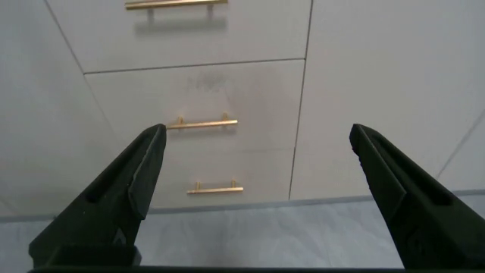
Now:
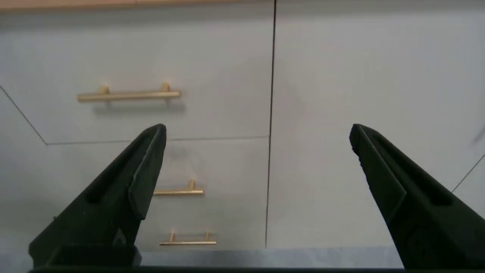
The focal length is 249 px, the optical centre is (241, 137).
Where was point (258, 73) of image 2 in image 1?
out of view
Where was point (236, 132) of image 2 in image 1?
[277, 49]
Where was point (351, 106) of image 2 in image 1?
[387, 17]
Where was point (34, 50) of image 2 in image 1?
out of view
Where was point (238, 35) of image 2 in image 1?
out of view
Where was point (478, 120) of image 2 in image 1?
out of view
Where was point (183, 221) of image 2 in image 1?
[211, 165]
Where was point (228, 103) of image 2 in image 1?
[273, 13]
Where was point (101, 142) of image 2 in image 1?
[145, 62]
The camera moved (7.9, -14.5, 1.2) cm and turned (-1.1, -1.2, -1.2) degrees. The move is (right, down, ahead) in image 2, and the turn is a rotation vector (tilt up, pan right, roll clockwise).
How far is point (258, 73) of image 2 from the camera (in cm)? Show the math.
Same point in image 1: out of view, so can't triangulate
Estimated depth ≈ 32.2 cm
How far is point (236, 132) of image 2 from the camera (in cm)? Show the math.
Same point in image 1: (277, 49)
Lens distortion: small
Without the rotation = (277, 49) rotated by (1.1, 1.2, 1.2) degrees = (285, 44)
Parallax in y = 44 - 132 = -88 px
Pixels from centre = 44 - 137 = -93 px
Depth = (focal length × move down - pixels from centre × move ahead) / parallax = (249 × (-14.5) - (-93) × 1.2) / (-88) = (-3610.5 - (-111.6)) / (-88) = -3498.9 / (-88) = 39.8 cm
